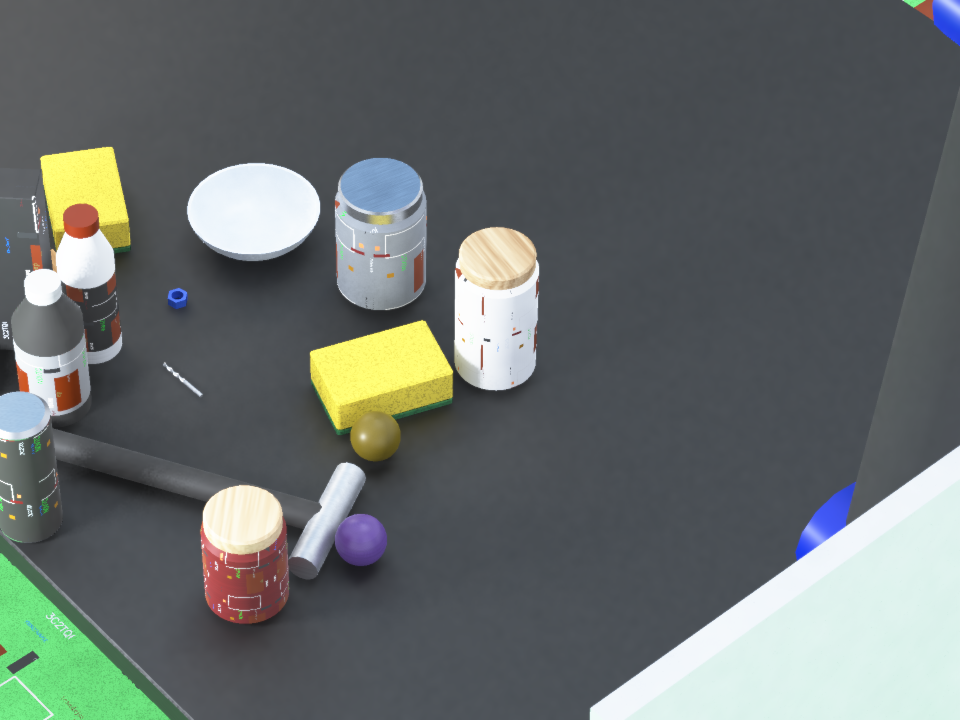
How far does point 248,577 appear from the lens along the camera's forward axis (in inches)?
99.45

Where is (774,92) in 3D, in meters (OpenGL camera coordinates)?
(0.281, 0.255, -3.037)

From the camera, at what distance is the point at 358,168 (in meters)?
2.776

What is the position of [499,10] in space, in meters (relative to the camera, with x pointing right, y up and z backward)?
(0.019, 0.342, -3.115)

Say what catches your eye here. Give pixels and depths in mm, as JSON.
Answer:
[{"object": "bottle", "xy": [52, 348], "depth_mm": 2653}, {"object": "ball", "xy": [375, 436], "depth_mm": 2669}]

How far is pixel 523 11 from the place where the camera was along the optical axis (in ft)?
10.219

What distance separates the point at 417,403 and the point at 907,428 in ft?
1.953

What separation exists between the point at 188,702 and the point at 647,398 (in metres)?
0.504

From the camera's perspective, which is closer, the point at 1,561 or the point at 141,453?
the point at 141,453

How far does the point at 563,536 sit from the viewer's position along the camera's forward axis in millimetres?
2644

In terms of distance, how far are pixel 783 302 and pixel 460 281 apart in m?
0.327

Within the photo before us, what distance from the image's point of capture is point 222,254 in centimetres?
284.4

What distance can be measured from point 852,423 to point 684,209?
298 millimetres

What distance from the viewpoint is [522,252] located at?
105.56 inches

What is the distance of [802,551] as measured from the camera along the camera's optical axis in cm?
238.6

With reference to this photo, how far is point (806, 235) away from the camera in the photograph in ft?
9.514

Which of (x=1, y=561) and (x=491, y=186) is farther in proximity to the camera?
(x=1, y=561)

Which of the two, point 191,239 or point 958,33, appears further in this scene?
point 191,239
